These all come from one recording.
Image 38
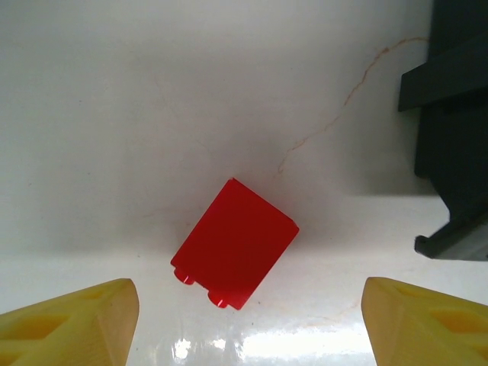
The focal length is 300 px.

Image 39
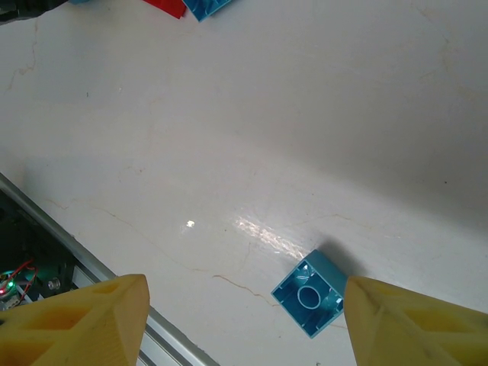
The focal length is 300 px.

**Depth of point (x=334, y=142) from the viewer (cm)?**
~16.7 cm

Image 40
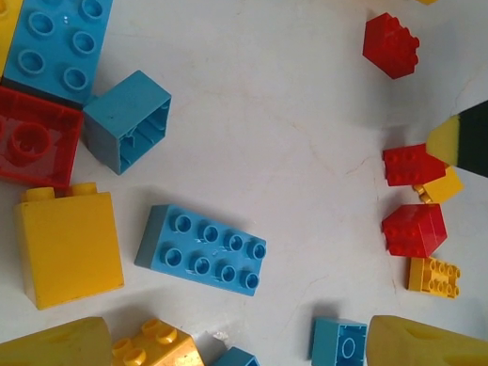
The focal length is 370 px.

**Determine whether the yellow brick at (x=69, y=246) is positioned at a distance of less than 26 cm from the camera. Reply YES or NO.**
YES

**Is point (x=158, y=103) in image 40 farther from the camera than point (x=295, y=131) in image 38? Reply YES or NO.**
YES

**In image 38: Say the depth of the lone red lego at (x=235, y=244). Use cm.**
~10.8 cm

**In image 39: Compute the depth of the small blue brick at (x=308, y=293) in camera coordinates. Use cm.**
~16.2 cm

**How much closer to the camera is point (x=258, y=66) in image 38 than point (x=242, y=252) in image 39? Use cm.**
8.6 cm

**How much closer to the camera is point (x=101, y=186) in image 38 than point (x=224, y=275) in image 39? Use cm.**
9.1 cm

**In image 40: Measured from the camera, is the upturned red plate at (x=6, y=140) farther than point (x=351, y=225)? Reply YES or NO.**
NO

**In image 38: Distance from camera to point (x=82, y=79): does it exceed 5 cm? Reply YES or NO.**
YES

